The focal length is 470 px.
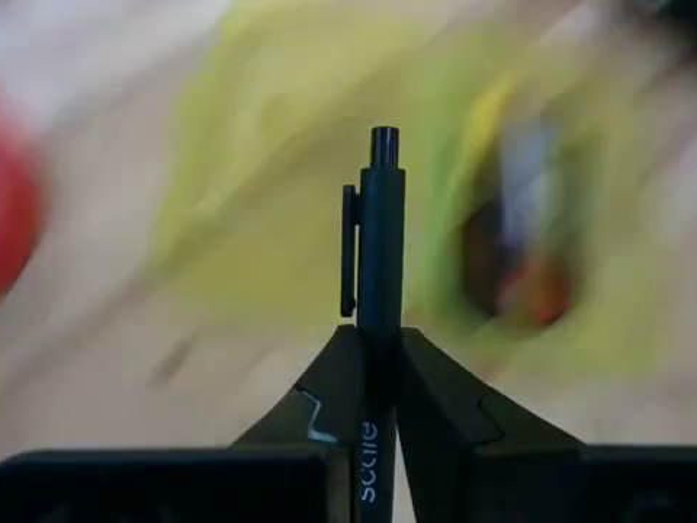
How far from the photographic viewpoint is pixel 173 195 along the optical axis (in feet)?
0.84

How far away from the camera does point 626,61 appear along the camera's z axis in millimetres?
383

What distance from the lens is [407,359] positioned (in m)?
0.09

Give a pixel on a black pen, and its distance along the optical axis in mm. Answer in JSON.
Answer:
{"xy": [378, 247], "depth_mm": 101}

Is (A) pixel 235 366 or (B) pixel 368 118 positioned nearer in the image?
(A) pixel 235 366

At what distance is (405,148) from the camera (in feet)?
0.99

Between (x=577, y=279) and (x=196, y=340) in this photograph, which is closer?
(x=196, y=340)

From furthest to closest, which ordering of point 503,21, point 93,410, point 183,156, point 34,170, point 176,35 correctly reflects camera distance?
point 503,21
point 176,35
point 183,156
point 34,170
point 93,410

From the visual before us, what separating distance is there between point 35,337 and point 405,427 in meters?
0.20

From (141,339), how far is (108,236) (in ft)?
0.19

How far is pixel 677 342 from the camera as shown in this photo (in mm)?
298

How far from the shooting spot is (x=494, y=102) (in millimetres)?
333

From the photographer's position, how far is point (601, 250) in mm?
310

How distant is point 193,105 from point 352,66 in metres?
0.11

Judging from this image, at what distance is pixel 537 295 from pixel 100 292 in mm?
243

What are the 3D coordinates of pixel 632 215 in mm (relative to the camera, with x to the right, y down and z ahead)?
(194, -31, 326)

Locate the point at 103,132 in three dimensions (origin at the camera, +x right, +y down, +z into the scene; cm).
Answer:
(-13.7, -7.2, 25.8)

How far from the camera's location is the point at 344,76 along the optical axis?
1.018 feet
